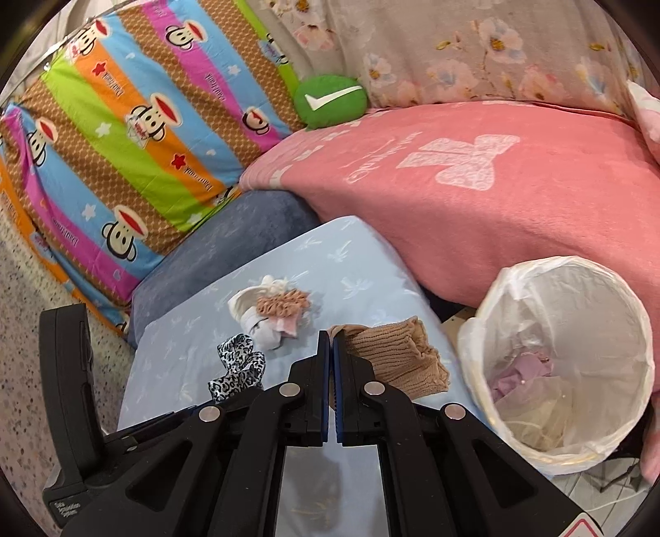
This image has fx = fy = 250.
(1) Estimate depth: the point at x=526, y=159. In mm, please. A rough figure will do. Reply in plain English.
Solution: The point at x=526, y=159 sits about 338mm away.
(2) Can you tell how far the point at x=273, y=96 is from the camera? In mm, please. A rough figure will do. Reply in plain English.
Solution: It's 966mm away.
(3) Determine the additional camera distance of the point at x=444, y=105 over the point at x=493, y=400. In mm, please. A rough figure will do. Reply in plain English.
Solution: About 433mm further away.
